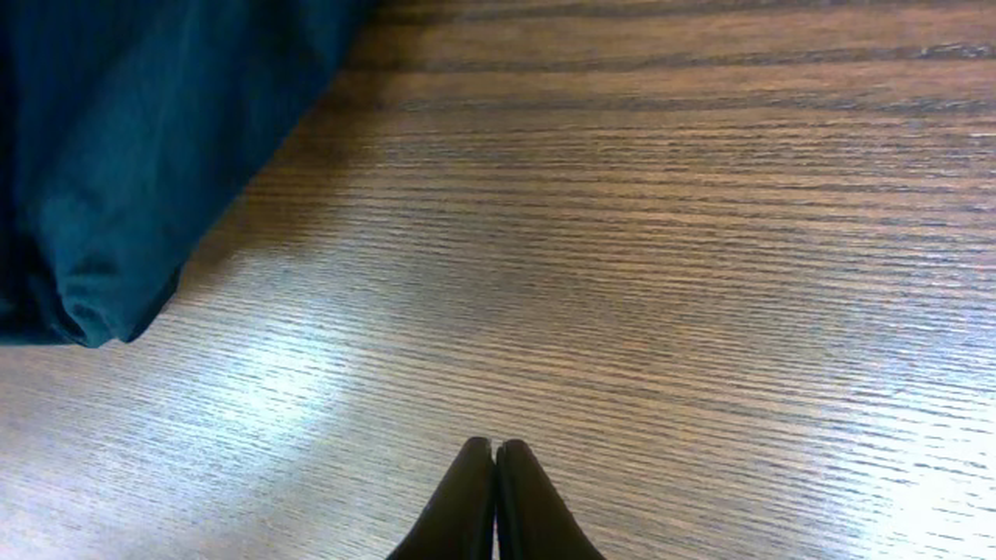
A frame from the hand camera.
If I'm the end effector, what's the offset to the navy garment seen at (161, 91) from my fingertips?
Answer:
8.2cm to the left; 6.2cm up; 5.8cm forward
